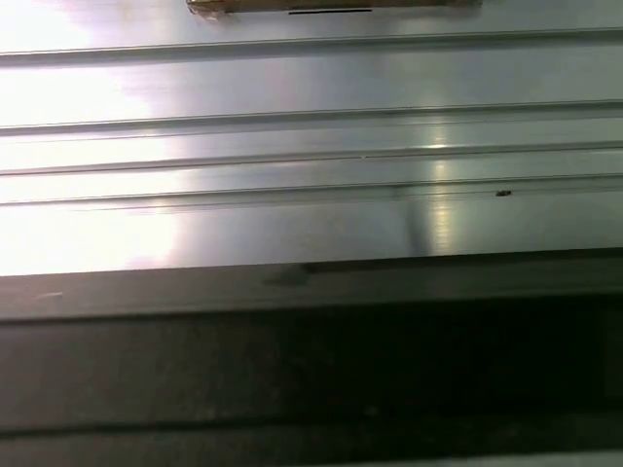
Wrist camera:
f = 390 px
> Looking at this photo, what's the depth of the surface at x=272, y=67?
20.4 cm.
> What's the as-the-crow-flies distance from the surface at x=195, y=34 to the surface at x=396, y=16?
10.7 cm.
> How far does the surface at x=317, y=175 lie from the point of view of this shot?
21.0 cm.
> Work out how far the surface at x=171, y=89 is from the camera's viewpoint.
20.3 cm.
